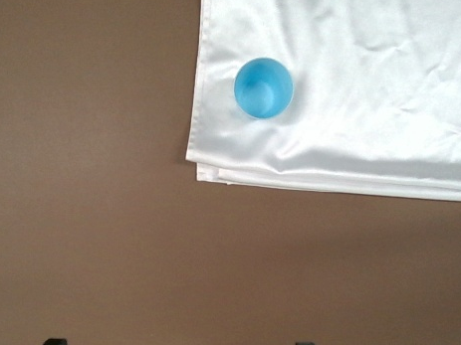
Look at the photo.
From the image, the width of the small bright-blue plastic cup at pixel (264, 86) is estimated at 7.5 centimetres.
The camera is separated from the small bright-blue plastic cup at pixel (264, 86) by 51.4 centimetres.
